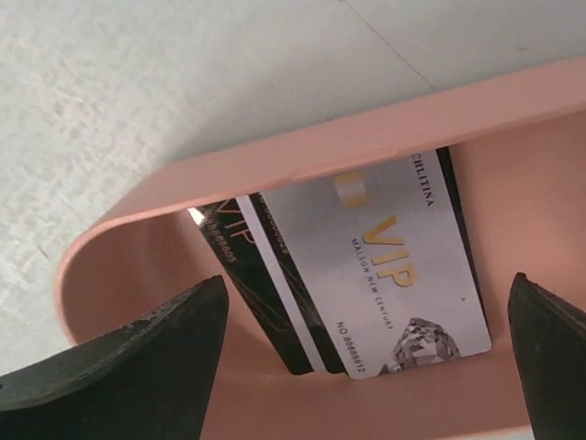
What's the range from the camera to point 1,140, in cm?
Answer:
Roughly 18.2 centimetres.
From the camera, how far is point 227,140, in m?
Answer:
Depth: 0.168 metres.
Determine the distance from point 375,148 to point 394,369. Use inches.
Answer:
Around 4.1 inches.
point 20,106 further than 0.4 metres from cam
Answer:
No
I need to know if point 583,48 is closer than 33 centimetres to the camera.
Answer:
Yes
